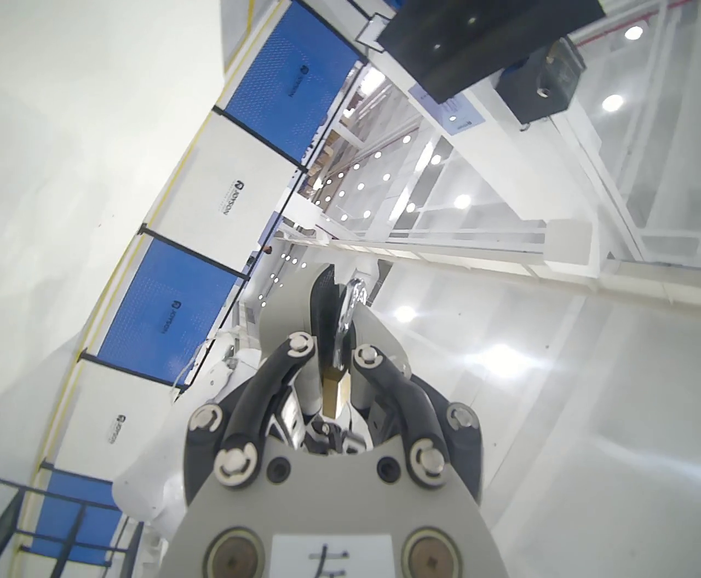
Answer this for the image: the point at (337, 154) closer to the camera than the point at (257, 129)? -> No.
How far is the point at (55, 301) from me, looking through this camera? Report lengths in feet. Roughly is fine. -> About 1 foot.
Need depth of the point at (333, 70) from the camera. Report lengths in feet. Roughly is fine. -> About 9 feet.
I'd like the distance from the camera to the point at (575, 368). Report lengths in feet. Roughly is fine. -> About 11 feet.
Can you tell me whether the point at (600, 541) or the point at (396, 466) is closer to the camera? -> The point at (396, 466).
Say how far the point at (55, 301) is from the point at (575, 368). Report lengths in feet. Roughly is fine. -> About 16 feet.
